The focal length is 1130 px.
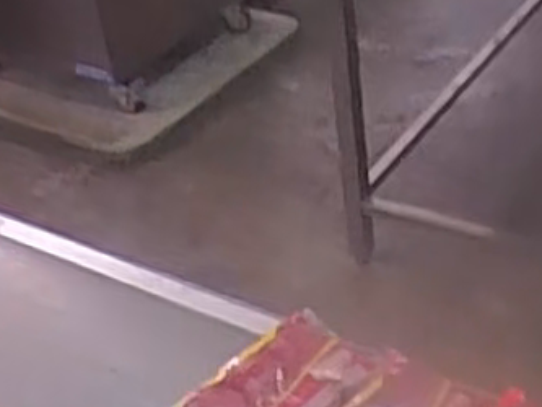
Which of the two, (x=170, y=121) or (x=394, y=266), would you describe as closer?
(x=394, y=266)

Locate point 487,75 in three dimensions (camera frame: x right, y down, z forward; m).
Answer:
(0.456, -0.269, 2.367)

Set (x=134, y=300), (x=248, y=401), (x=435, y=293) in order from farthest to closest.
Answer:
(x=435, y=293) → (x=134, y=300) → (x=248, y=401)

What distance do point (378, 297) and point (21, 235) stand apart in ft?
3.679

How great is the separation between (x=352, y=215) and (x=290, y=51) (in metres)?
0.667

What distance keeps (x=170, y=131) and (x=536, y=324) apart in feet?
3.011

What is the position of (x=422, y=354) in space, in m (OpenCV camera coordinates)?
(0.285, 0.283, 2.113)

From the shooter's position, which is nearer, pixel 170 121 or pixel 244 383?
pixel 244 383

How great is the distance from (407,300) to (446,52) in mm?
925

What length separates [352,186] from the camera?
1.999 m

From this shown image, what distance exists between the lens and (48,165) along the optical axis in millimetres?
2525

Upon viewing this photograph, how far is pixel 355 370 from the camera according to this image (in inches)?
32.03

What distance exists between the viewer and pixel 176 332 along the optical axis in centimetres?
94.0

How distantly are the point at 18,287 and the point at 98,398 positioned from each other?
0.161 metres

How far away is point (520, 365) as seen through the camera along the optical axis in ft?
6.673

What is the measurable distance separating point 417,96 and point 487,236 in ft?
2.959

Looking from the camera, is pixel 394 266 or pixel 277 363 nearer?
pixel 277 363

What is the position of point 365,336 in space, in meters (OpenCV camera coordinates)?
(0.181, 0.253, 2.149)

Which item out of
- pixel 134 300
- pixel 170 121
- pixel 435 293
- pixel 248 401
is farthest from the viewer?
pixel 170 121

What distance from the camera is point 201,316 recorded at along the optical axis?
36.98 inches

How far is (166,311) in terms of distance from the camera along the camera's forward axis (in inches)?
37.59

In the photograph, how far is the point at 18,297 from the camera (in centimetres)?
100.5

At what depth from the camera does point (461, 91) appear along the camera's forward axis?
2376 mm
